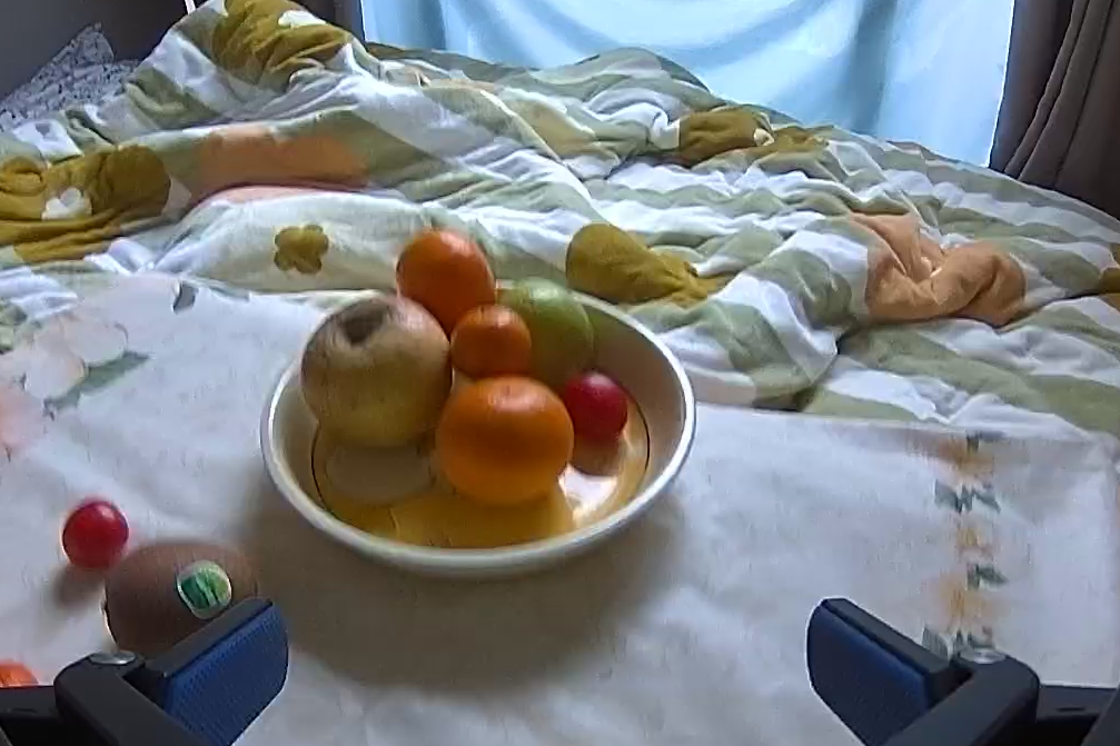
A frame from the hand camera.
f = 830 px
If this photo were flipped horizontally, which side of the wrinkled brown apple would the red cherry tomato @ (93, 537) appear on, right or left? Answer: Right
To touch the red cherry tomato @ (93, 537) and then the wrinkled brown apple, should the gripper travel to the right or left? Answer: Right
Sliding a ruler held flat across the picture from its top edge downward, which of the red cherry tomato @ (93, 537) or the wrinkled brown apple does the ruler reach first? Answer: The wrinkled brown apple
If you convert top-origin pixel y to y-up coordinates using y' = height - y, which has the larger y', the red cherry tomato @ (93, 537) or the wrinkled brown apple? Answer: The wrinkled brown apple
